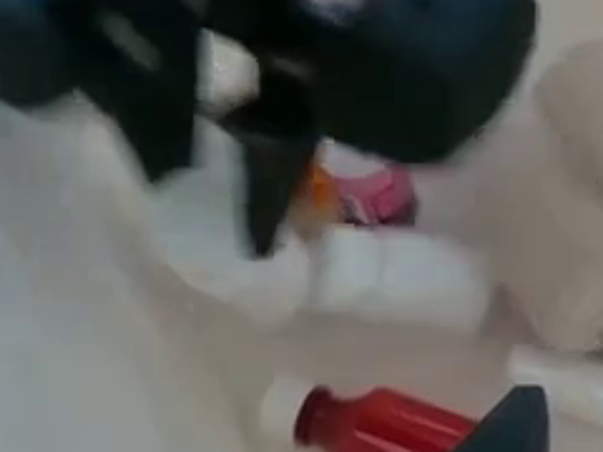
From the camera's viewpoint, is the spot at pixel [342, 302] closer in than the spot at pixel [302, 119]?
=> No.
I'm trying to tell which is farther from the camera, the white bottle located at [403, 279] or the spot at pixel [435, 26].
=> The white bottle located at [403, 279].
Range to the spot at pixel [589, 219]? No need to be exact.
=> ~0.33 meters.
what depth is the red bottle located at [388, 425] at
No need to be exact.
=> ~0.33 meters.
Determine the distance from the spot at pixel [405, 372] to the red bottle located at [388, 425]. No need to be exact.
=> ~0.04 meters.
Where along the depth axis is the spot at pixel [576, 290], counting from the camera? No need to be exact.
=> ~0.32 meters.
Where along the depth axis is the spot at pixel [405, 372], counting from the camera? No need to be exact.
=> ~0.36 meters.
